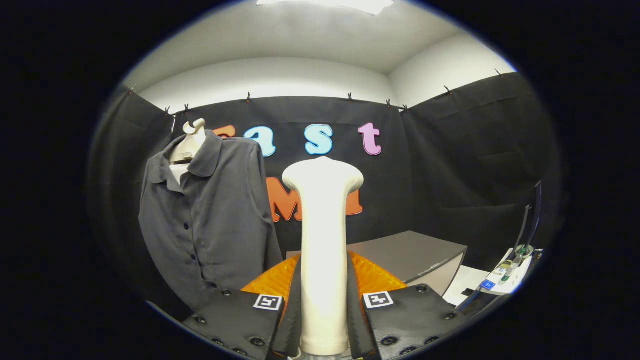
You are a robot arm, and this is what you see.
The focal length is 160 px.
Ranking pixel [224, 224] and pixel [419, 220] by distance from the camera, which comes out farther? pixel [419, 220]
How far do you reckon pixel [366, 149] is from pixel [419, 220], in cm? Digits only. 79.6
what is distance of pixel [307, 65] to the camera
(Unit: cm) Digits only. 157.1
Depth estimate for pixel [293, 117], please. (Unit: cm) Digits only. 108.0
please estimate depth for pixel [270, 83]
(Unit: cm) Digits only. 142.2
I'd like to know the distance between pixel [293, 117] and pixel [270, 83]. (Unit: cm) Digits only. 91.5
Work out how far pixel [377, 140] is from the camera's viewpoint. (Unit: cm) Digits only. 119.1
